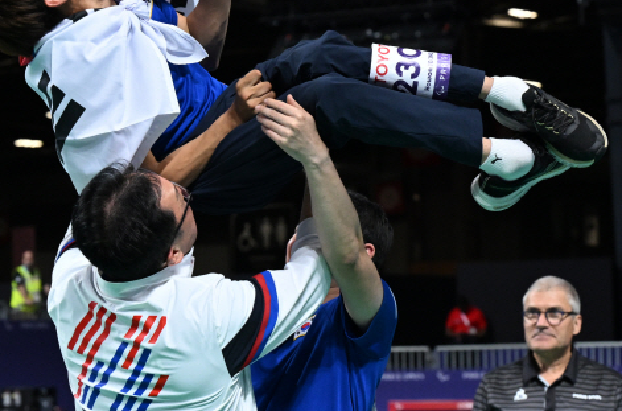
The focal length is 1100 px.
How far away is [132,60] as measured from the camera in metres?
2.80

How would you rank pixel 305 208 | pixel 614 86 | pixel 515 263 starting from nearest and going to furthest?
pixel 305 208 → pixel 614 86 → pixel 515 263

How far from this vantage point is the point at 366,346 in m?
2.82

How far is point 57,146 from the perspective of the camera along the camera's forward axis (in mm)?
2857

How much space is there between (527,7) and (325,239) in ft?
75.8

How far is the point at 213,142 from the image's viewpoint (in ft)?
9.55

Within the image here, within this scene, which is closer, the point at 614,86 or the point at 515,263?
the point at 614,86

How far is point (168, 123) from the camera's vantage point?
2.83 m

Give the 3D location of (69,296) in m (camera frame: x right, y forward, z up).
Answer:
(-0.57, 2.59, -0.22)

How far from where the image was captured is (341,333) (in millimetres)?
2869

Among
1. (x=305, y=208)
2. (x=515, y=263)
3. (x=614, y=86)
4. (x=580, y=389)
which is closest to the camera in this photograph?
(x=305, y=208)

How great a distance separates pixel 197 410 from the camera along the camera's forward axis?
254cm

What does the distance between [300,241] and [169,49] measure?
0.66m

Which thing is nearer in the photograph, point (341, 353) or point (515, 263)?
point (341, 353)

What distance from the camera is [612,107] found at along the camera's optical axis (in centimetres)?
1498

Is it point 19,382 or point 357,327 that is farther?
point 19,382

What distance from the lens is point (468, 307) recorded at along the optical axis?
17.8 meters

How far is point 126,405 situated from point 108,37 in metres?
0.92

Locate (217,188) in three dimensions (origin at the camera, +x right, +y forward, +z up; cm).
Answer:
(-25, 297, 5)

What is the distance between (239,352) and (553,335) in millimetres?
2903

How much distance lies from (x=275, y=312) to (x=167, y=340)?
10.0 inches

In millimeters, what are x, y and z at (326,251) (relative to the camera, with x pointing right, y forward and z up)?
(37, 2605, -109)

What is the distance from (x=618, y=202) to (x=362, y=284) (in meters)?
12.9
